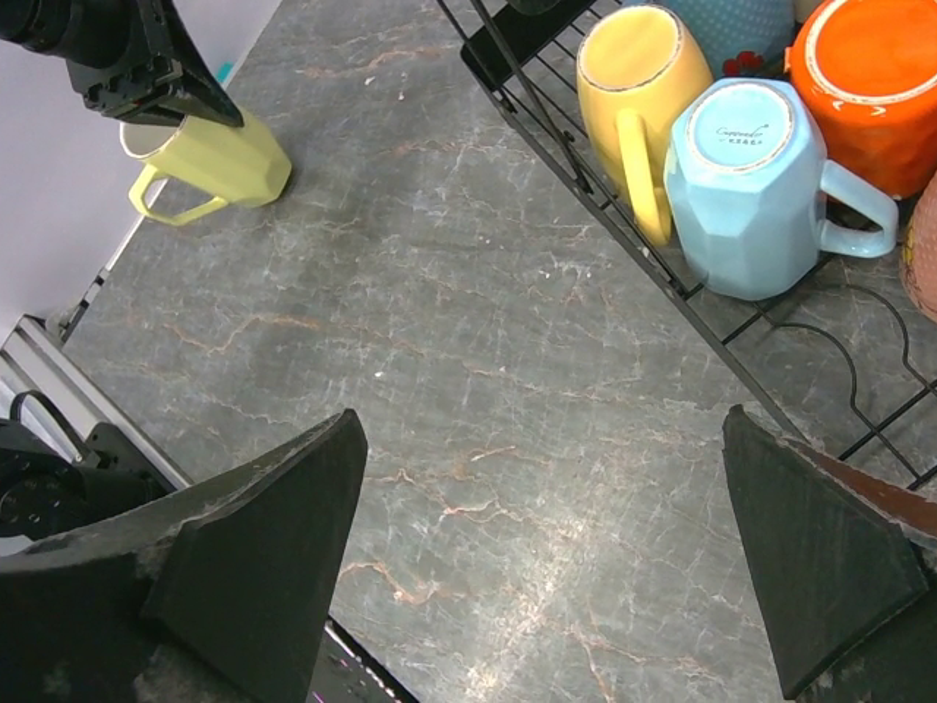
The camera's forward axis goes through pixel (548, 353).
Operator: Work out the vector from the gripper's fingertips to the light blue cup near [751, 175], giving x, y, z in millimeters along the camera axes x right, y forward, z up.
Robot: (90, 126, 95)
